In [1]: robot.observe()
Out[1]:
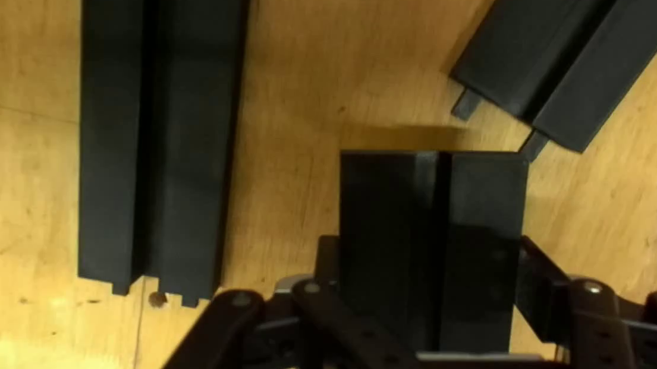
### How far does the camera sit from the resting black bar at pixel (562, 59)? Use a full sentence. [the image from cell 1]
Seen from the camera, the resting black bar at pixel (562, 59) lies at a depth of 17.5 centimetres.

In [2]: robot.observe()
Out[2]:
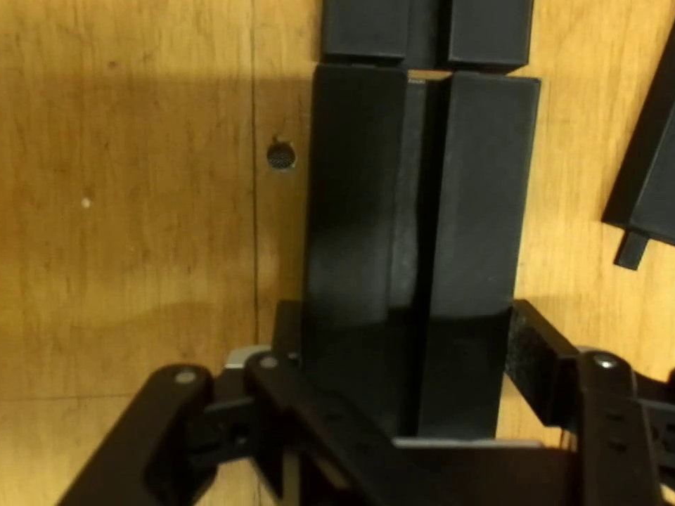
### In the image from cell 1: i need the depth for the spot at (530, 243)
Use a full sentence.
The camera sees the spot at (530, 243) at a depth of 15.2 centimetres.

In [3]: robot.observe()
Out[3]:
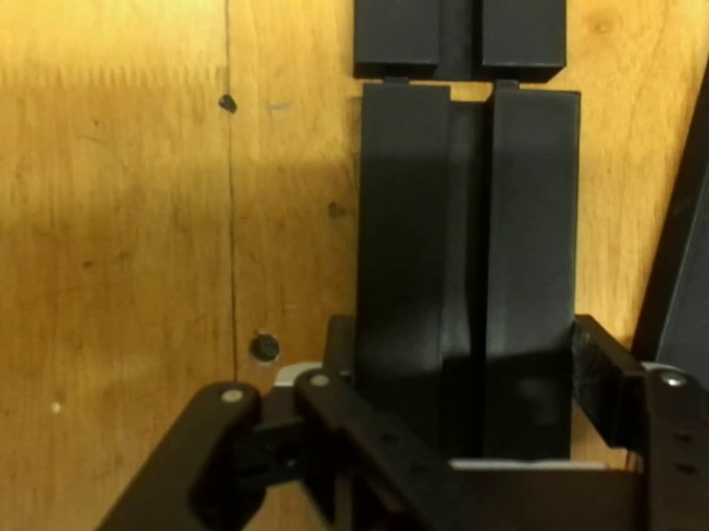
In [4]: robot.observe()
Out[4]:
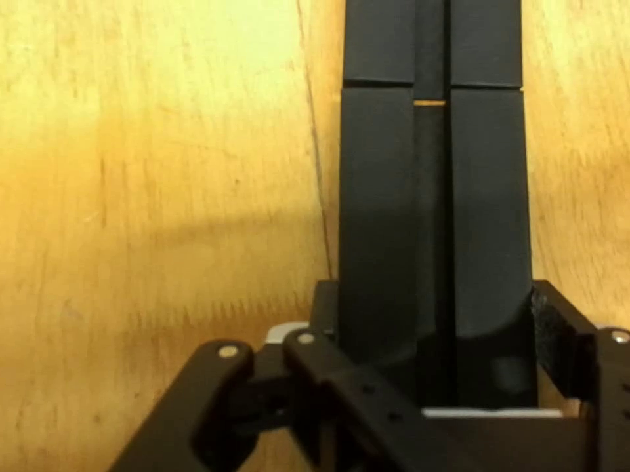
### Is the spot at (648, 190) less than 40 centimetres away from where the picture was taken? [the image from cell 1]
yes

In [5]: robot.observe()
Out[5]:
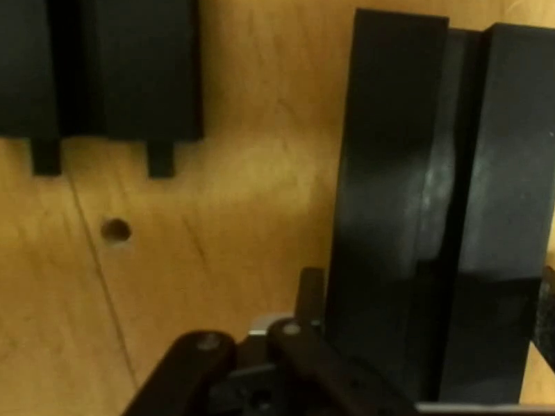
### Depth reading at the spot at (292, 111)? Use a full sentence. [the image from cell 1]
The z-distance from the camera to the spot at (292, 111) is 19.9 centimetres.

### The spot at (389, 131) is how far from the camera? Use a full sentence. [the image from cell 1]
The spot at (389, 131) sits 19.8 centimetres from the camera.

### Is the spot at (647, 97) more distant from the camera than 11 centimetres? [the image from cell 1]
yes

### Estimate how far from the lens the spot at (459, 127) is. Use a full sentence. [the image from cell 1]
Judging by eye, the spot at (459, 127) is 19.5 centimetres from the camera.

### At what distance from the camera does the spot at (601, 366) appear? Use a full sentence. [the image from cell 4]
The spot at (601, 366) sits 10.0 centimetres from the camera.

